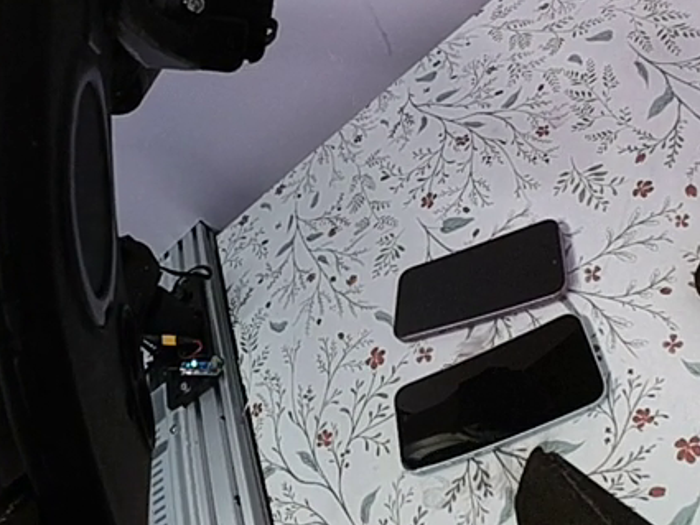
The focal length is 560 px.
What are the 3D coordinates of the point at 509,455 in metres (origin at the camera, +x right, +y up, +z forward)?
(0.104, -0.124, 0.338)

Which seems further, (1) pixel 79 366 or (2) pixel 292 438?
(2) pixel 292 438

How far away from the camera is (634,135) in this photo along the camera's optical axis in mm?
413

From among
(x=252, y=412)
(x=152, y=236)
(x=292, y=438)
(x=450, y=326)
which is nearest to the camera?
(x=450, y=326)

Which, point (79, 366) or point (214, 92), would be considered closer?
point (79, 366)

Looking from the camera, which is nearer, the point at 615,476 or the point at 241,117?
the point at 615,476

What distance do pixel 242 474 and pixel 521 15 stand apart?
58.1 cm

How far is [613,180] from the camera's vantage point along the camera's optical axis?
407 mm

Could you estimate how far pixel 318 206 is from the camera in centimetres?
63.9

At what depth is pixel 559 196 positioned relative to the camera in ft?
1.419

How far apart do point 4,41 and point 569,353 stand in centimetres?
35.2

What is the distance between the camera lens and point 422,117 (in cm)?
61.7

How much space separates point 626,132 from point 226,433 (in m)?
0.443

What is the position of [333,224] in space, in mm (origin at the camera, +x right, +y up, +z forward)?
(-18, 40, 600)

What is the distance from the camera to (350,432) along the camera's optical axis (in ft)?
1.401

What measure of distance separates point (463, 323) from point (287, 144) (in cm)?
44.7

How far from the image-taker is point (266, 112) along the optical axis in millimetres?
737

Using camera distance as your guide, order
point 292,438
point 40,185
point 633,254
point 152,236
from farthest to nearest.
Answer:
point 152,236 → point 292,438 → point 633,254 → point 40,185

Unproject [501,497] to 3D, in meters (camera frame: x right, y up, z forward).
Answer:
(0.096, -0.147, 0.324)

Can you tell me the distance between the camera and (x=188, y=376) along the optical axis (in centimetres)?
56.5

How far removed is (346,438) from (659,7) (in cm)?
49.9

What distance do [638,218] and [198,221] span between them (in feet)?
2.007

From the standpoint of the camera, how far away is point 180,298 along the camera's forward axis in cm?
67.6
